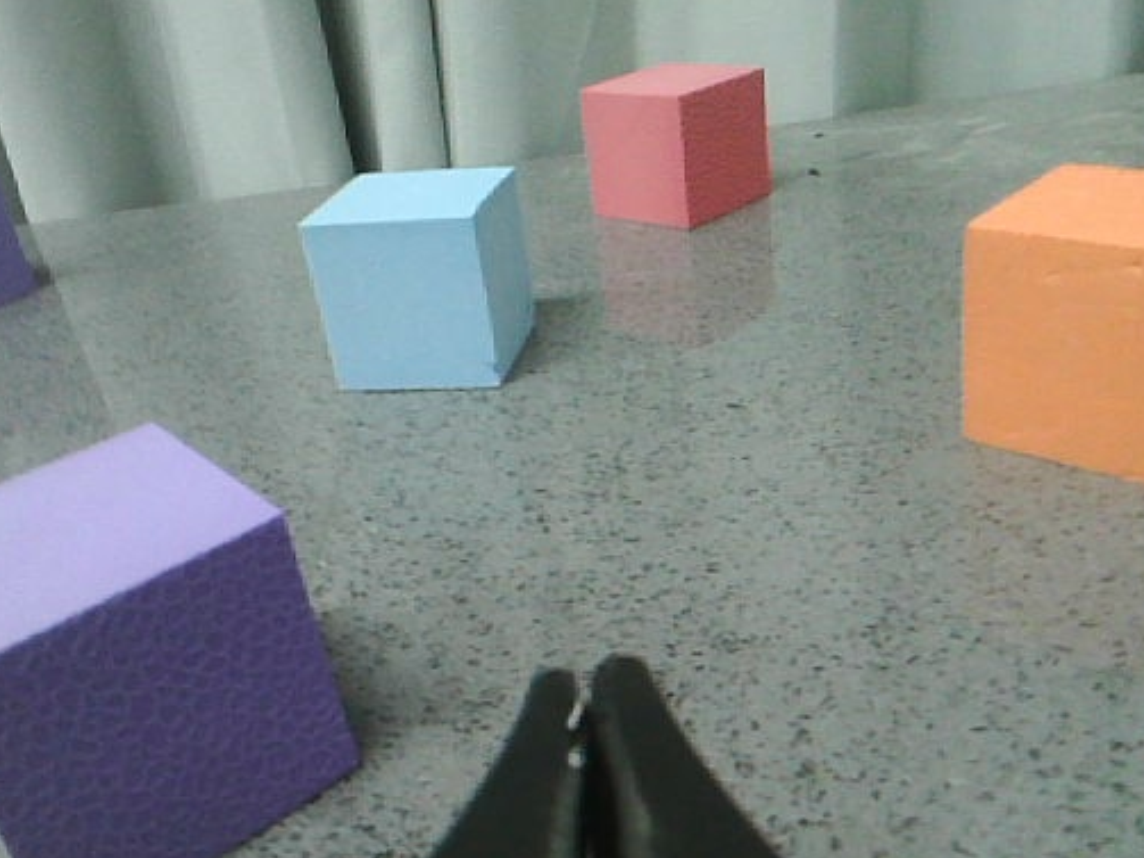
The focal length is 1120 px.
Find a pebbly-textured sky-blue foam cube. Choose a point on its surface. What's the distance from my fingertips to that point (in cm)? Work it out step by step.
Where the fingertips would meet: at (608, 750), depth ~ 11.7 cm
Pebbly-textured sky-blue foam cube: at (417, 253), depth ~ 36.6 cm
Ahead = object depth - fingertip depth = 36.6 - 11.7 = 24.9 cm
Right of the fingertips ~ -5.6 cm
Down from the fingertips ~ -9.4 cm
Distance = sqrt(ahead**2 + right**2 + down**2) = sqrt(24.9**2 + (-5.6)**2 + (-9.4)**2) = 27.2 cm
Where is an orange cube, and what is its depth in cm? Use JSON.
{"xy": [1120, 285], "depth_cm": 26.4}
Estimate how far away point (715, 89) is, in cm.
49.5
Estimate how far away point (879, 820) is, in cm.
20.0
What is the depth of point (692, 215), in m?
0.506
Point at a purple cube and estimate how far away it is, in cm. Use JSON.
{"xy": [98, 617], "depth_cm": 18.3}
